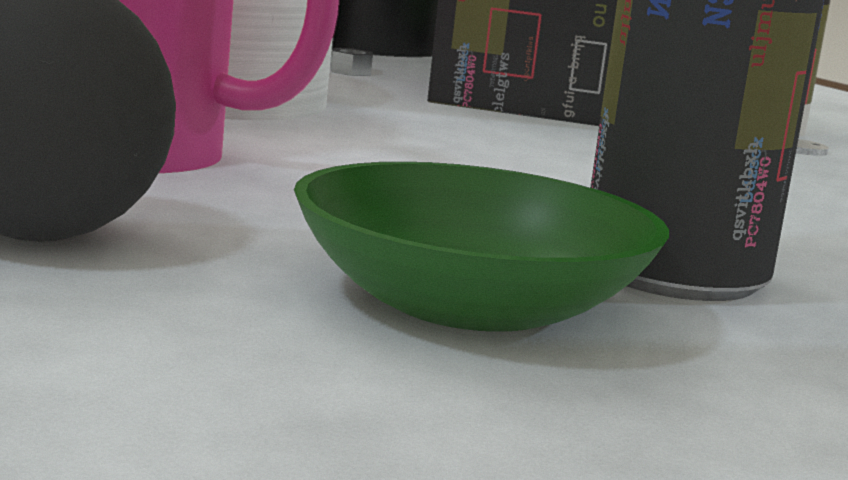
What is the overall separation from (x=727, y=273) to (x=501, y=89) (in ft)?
0.86

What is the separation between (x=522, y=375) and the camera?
299 mm

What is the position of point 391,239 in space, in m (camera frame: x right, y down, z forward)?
(-0.007, 0.000, 0.299)

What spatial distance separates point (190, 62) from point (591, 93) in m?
0.23

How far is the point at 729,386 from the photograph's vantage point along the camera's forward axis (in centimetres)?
30.7

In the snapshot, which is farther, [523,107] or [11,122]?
[523,107]

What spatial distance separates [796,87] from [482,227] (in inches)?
3.51

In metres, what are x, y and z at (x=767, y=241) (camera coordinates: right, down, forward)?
(0.091, 0.000, 0.368)

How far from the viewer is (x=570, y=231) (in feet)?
1.20

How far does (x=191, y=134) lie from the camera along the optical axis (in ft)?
1.45

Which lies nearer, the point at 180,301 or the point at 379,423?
the point at 379,423

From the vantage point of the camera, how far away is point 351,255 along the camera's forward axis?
1.019 feet

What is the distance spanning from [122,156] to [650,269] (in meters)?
0.14

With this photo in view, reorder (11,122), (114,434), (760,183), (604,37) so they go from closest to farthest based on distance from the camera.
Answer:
(114,434) → (11,122) → (760,183) → (604,37)

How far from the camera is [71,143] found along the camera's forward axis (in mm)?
322

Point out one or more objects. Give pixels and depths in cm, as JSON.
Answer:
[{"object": "nut", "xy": [351, 62], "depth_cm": 66.5}]

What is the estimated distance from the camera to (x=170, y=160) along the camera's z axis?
43.8 cm

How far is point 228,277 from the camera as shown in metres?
0.34
